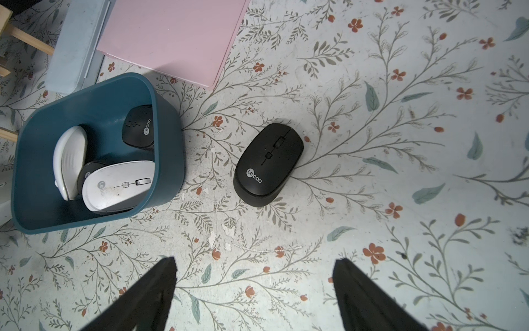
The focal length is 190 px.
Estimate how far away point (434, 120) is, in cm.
19.5
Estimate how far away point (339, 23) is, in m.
0.24
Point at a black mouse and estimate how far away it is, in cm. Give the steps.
Location: (267, 165)
Endpoints: (243, 201), (290, 126)
Size in the image = sqrt((290 - 243)^2 + (201 - 126)^2) = 89 px
Real size: about 9.8 cm
Depth = focal length * real size / size in the image = 190 * 9.8 / 89 = 20.9 cm
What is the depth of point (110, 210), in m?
0.23
